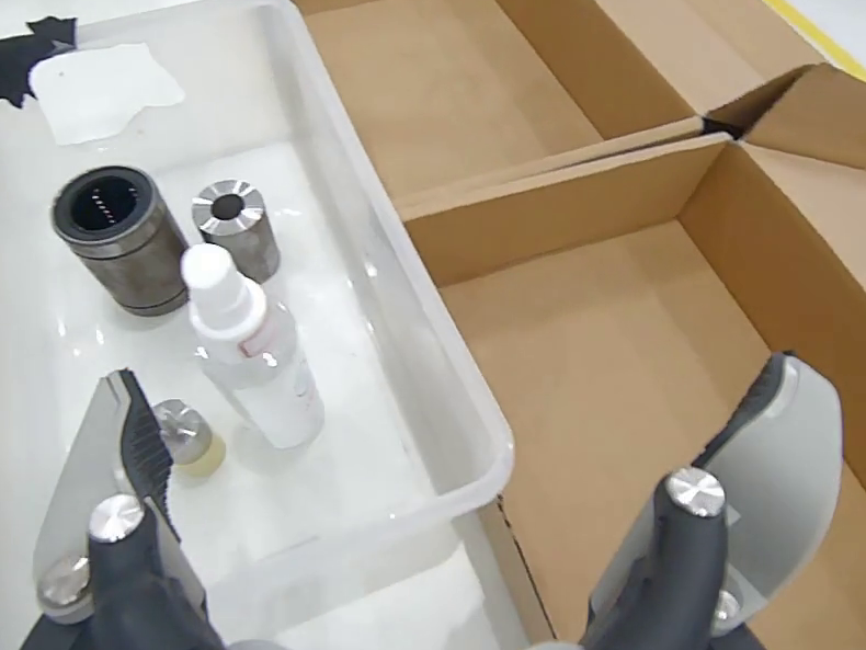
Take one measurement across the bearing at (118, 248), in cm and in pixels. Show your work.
True span ≈ 5.0 cm
Endpoints: (90, 272), (168, 208)
Span in pixels = sqrt((168 - 90)^2 + (272 - 208)^2) = 101 px
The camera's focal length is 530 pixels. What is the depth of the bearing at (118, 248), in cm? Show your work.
Depth = focal length * true span / span in pixels = 530 * 5.0 / 101 = 26.2 cm
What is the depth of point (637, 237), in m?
0.35
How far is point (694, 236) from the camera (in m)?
0.35
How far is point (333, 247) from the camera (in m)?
0.33
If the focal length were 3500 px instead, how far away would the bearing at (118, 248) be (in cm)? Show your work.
Depth = focal length * true span / span in pixels = 3500 * 5.0 / 101 = 173.3 cm
